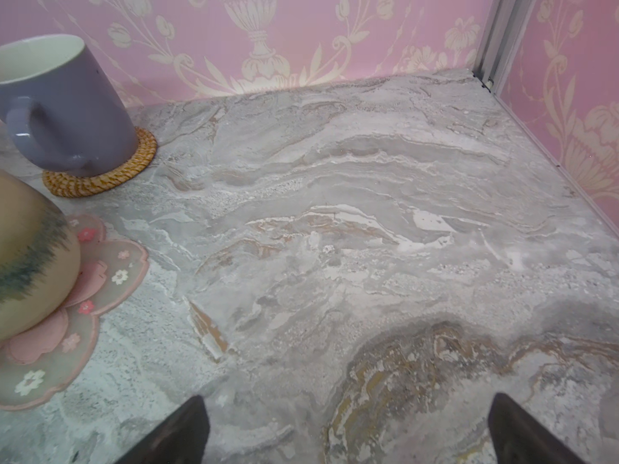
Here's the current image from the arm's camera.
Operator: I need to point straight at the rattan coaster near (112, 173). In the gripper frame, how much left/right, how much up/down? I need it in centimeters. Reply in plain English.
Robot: In the gripper's frame, pointing the fingers straight at the rattan coaster near (112, 173) calls for a shift of 22.8 cm left and 2.1 cm up.
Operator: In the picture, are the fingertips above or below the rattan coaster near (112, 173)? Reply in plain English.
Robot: The fingertips appear below the rattan coaster near (112, 173) in the picture.
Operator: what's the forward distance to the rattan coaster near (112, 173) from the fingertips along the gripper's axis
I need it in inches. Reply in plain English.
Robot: Only counting the approach direction, the rattan coaster near (112, 173) is forward of the fingertip plane by 8.9 in.
